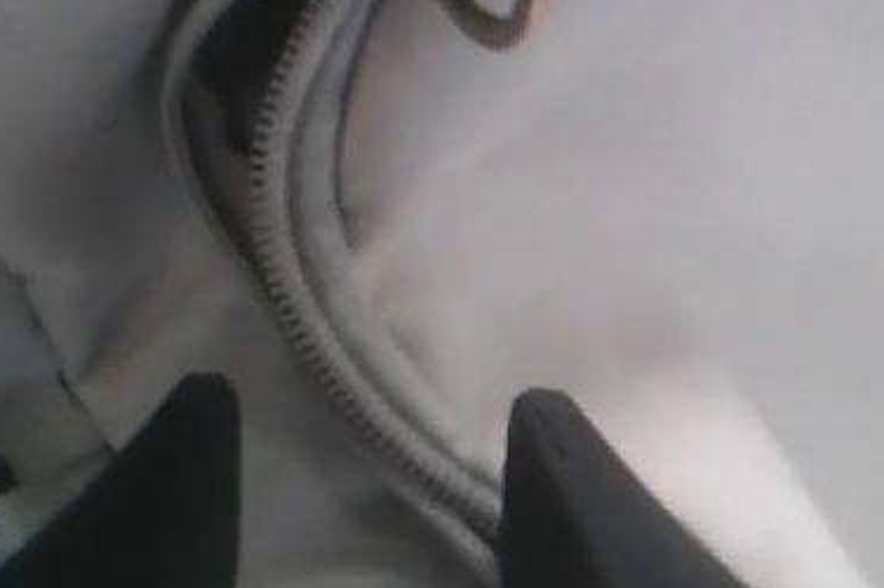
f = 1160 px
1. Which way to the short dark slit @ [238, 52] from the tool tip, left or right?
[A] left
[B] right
[A] left
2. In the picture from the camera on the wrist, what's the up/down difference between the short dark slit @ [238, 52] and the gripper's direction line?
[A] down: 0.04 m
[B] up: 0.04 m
[B] up: 0.04 m
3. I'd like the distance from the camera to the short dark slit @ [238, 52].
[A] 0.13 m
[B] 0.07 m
[A] 0.13 m
